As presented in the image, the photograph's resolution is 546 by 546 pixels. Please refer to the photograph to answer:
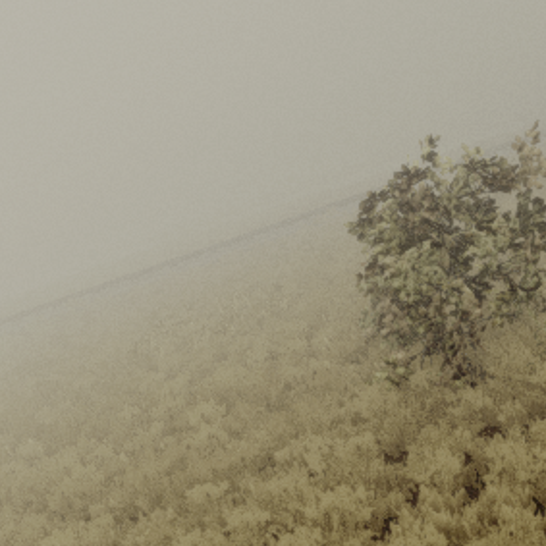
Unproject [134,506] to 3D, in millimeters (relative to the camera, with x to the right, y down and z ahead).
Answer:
(-1898, 3182, 7883)

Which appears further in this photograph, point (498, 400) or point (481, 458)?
point (498, 400)

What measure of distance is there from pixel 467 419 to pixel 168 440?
15.1 ft

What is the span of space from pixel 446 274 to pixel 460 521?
4.06 metres

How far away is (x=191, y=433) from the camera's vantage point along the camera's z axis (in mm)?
9458

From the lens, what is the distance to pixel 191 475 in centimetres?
752

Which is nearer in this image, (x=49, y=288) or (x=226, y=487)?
(x=226, y=487)

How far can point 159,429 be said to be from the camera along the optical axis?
9.86 metres

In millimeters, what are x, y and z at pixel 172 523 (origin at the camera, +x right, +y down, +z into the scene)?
(-1247, 3101, 7155)

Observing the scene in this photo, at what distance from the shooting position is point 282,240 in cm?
3044

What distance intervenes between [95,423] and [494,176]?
24.8 ft

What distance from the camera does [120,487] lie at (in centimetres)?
803

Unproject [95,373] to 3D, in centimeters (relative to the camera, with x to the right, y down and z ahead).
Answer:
(-437, 250, 1457)

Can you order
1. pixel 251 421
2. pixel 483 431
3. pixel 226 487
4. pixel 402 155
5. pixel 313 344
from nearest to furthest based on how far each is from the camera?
pixel 226 487 → pixel 483 431 → pixel 251 421 → pixel 313 344 → pixel 402 155

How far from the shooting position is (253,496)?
7068 mm

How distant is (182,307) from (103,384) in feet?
23.4

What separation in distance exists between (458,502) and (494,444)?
0.81 m

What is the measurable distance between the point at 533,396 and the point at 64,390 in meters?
10.3

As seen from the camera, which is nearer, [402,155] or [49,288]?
[49,288]

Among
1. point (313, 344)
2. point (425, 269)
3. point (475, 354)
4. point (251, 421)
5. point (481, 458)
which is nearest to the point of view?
point (481, 458)

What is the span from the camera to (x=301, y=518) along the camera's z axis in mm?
6130

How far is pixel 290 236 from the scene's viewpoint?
99.5 feet
